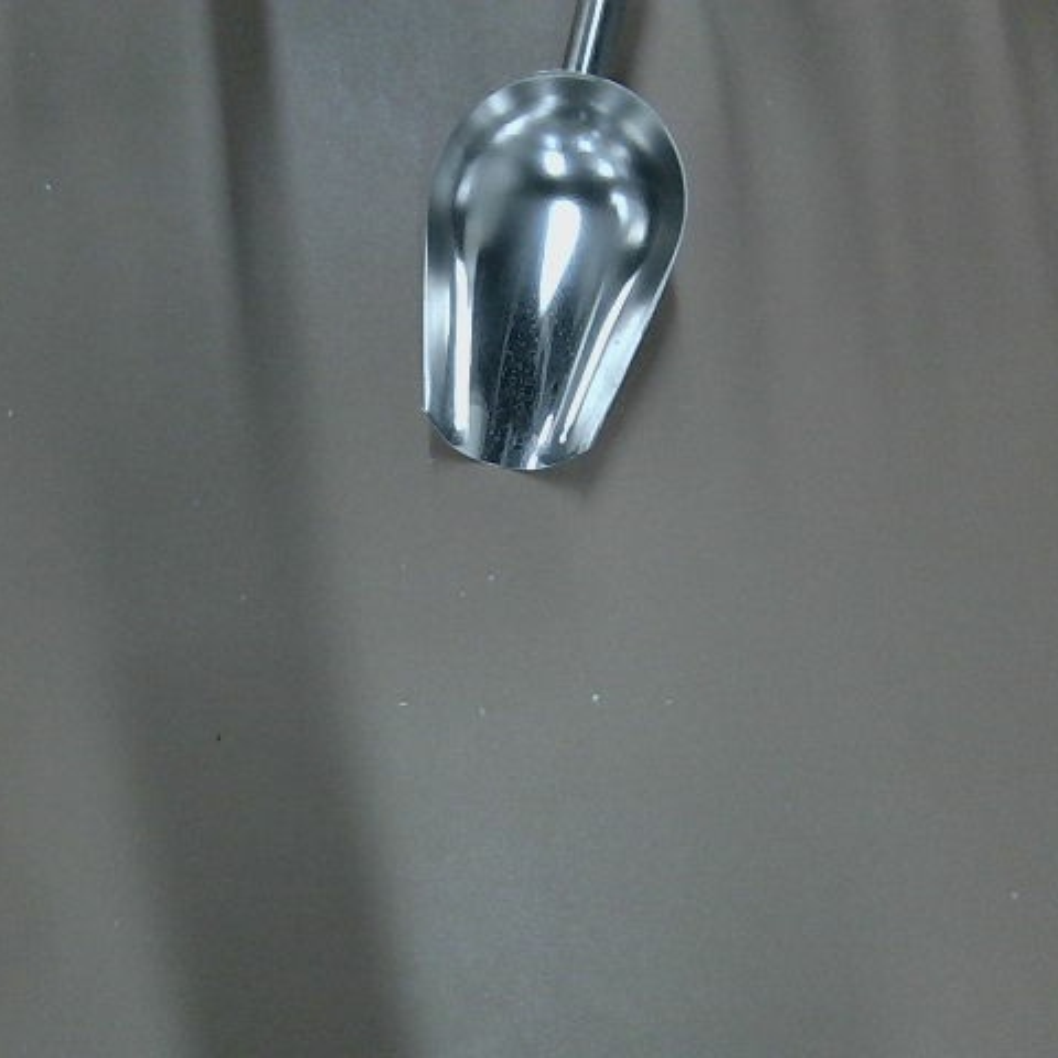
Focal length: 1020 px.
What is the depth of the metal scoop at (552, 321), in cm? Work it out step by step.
True span ≈ 15.0 cm
Endpoints: (548, 467), (559, 70)
Span in pixels = √((559 - 548)² + (467 - 70)²) = 397 px
Distance = focal length × true span / span in pixels = 1020 × 15.0 / 397 = 38.5 cm
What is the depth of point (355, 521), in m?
0.421
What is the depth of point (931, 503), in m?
0.418
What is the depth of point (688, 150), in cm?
42.4
